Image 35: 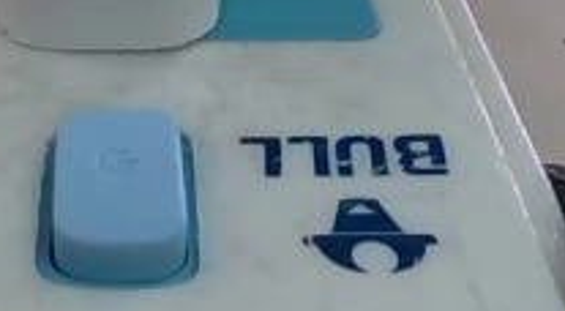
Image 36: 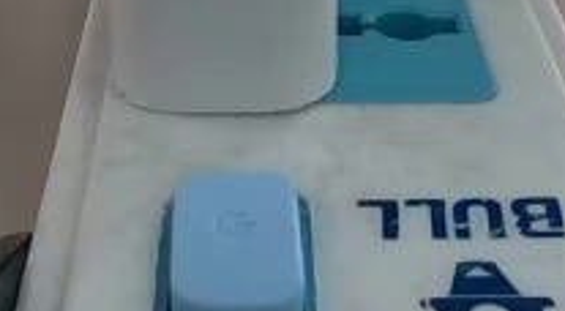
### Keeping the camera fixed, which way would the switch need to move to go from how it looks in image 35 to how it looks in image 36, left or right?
Right.

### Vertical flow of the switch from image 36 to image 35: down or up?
Up.

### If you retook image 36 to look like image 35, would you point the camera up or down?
Down.

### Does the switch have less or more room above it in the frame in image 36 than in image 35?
More.

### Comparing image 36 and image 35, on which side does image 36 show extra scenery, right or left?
Left.

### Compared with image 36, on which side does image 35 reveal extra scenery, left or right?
Right.

